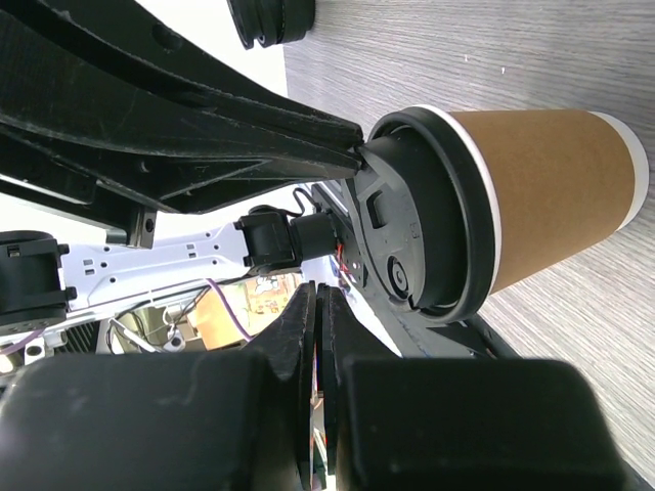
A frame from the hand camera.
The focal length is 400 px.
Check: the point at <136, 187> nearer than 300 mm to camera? yes
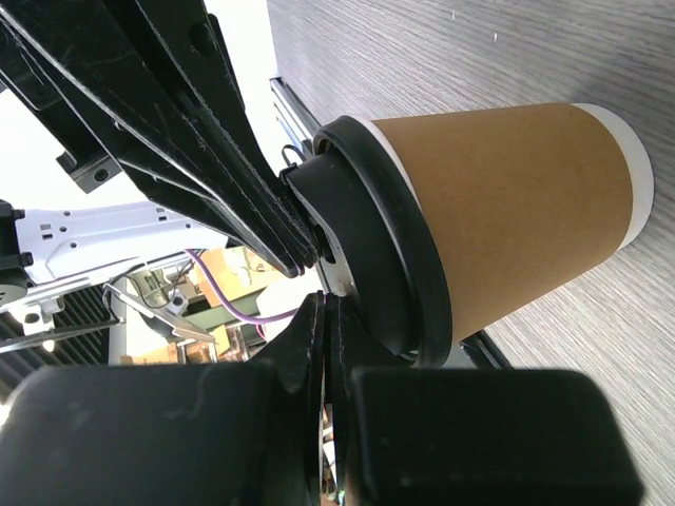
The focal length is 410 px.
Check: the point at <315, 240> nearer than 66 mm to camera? no
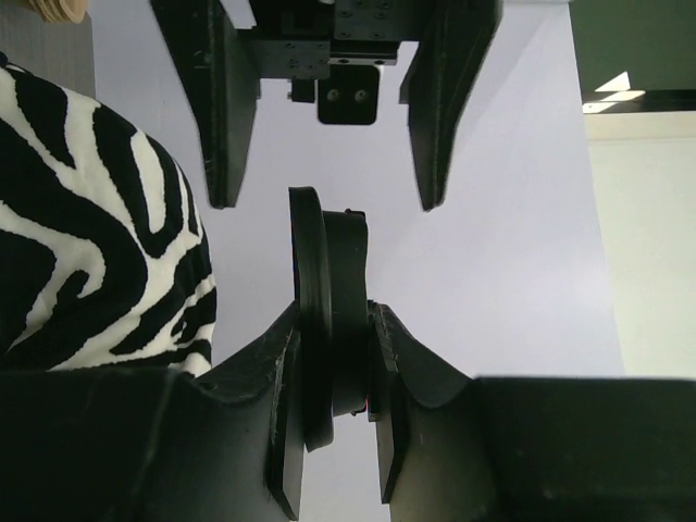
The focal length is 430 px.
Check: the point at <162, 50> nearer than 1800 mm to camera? yes
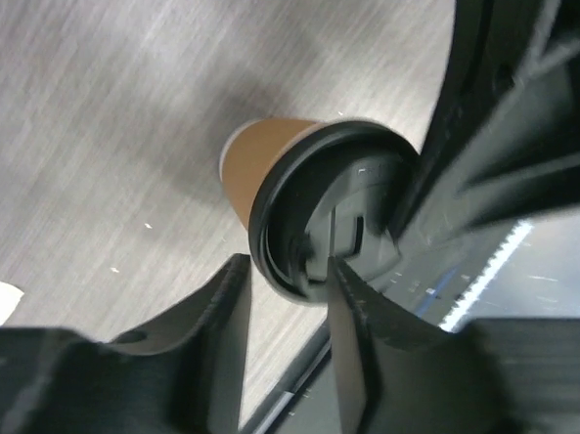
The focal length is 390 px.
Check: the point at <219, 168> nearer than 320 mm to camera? yes
